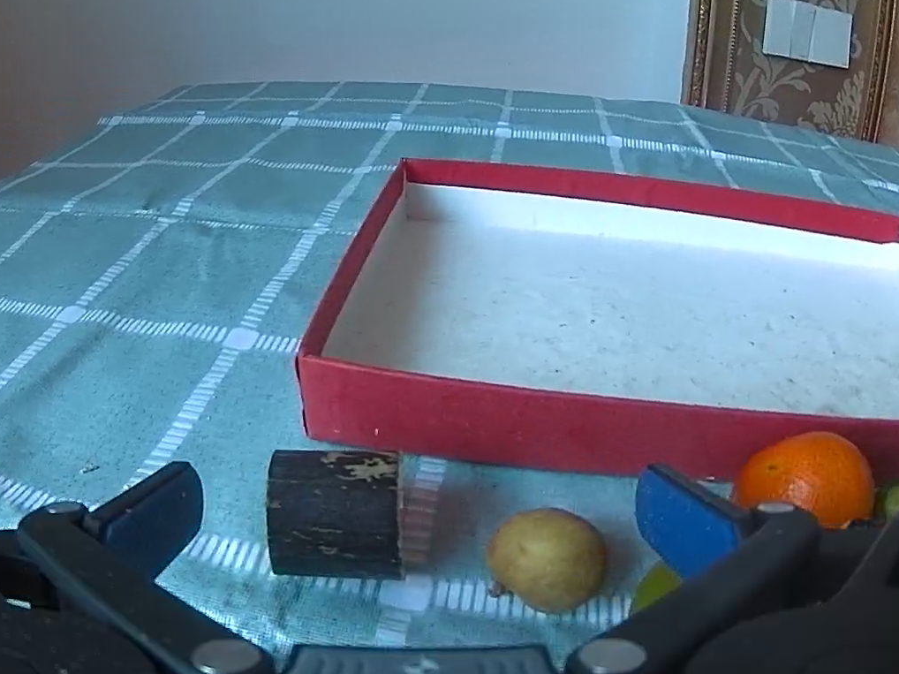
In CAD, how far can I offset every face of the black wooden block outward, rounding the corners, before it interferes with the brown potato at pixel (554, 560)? 2.1 cm
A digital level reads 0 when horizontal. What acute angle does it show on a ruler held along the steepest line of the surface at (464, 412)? 83°
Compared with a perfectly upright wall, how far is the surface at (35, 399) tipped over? 90°
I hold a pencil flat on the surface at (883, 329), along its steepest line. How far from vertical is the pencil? 88°
